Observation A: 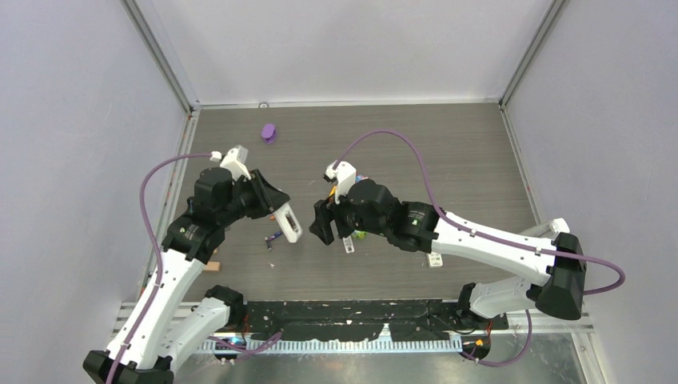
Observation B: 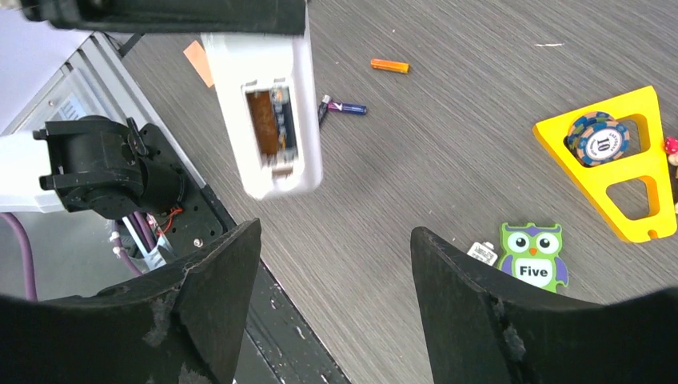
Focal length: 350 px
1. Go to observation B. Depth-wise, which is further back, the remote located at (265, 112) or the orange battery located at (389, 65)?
the orange battery
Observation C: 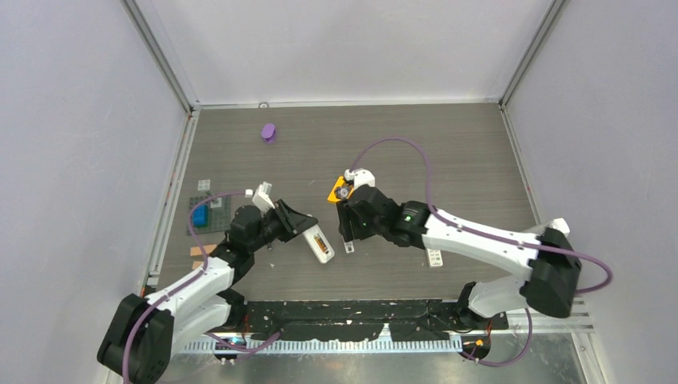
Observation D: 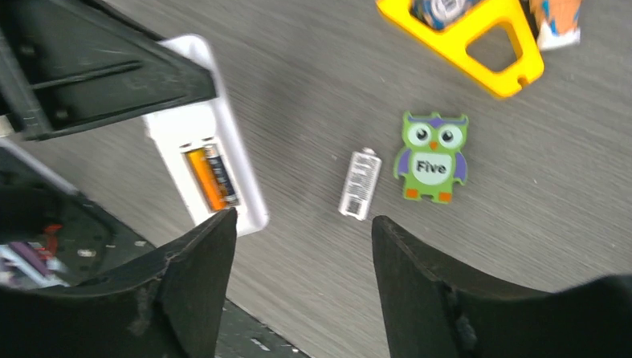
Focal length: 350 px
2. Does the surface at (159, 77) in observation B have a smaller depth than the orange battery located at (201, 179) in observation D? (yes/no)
no
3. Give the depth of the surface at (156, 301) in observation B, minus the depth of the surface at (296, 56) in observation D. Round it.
-10 inches
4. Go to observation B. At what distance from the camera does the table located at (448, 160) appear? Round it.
approx. 14 inches
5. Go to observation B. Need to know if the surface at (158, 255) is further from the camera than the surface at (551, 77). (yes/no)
yes
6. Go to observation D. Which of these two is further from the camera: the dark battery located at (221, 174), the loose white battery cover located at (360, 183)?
the loose white battery cover
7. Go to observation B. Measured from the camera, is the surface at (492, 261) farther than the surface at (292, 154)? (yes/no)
yes
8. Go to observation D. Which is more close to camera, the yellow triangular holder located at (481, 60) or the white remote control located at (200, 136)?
the white remote control
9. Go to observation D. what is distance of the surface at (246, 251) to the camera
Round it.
approx. 13 inches
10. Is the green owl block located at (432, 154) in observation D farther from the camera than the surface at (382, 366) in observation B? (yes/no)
no
